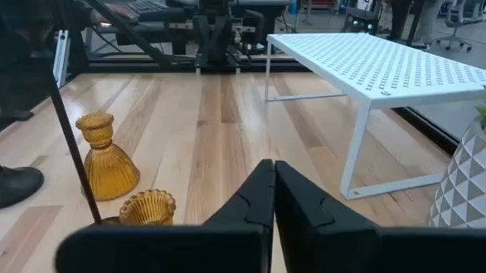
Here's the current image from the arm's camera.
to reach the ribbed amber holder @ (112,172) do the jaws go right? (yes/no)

no

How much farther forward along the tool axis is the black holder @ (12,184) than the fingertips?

17.3 cm

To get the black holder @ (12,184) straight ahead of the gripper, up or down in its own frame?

down

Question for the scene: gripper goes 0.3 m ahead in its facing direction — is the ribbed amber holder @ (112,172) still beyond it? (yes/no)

no

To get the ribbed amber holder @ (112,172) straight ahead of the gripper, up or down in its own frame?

down

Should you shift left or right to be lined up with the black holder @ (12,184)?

left

